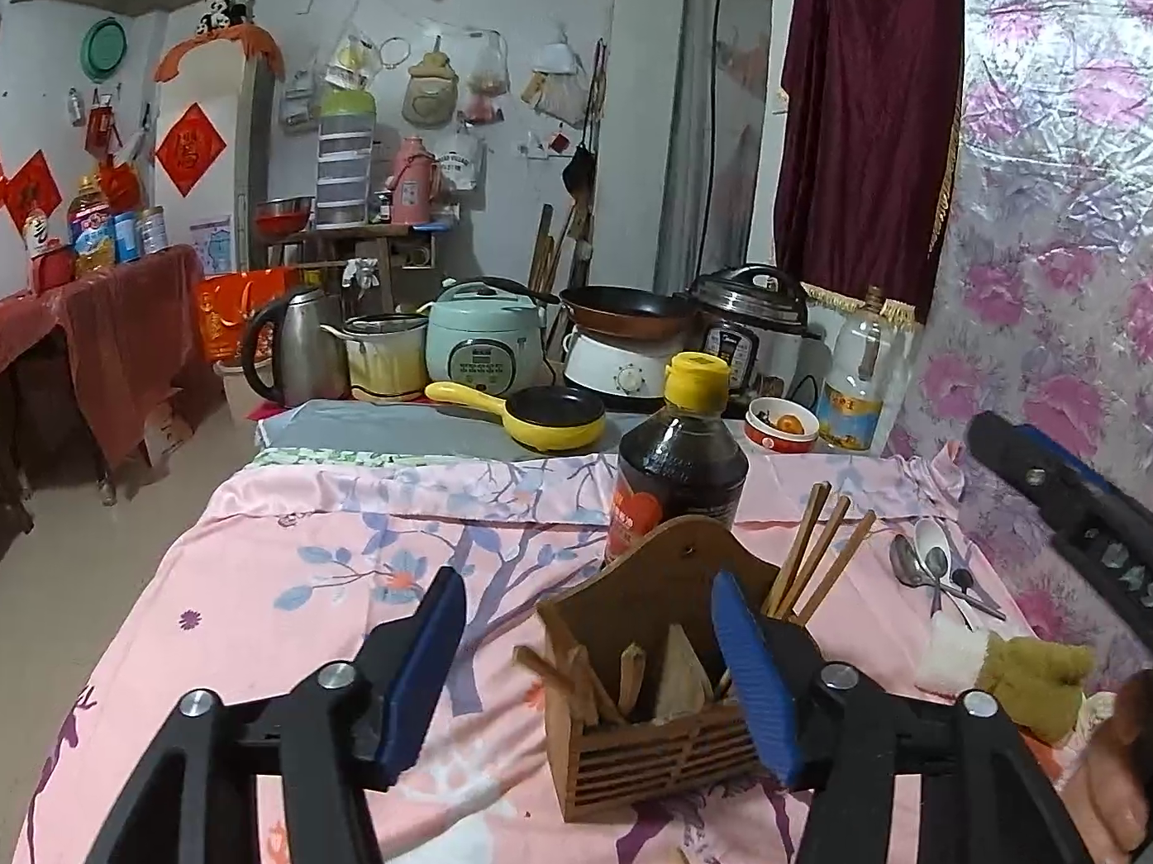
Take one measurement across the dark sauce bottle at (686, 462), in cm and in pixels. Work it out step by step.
Actual size ~ 7.2 cm
Edges: (619, 453), (746, 471)
Size in the image = sqrt((746 - 619)**2 + (471 - 453)**2) = 128 px
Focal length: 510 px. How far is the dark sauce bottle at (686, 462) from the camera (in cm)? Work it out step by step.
Distance from the camera = focal length * actual size / size in the image = 510 * 7.2 / 128 = 28.7 cm
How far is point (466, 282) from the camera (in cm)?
86.0
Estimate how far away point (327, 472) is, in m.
0.555
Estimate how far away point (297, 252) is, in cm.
183.4
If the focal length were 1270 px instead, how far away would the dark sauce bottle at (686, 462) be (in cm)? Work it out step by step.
Distance from the camera = focal length * actual size / size in the image = 1270 * 7.2 / 128 = 71.4 cm
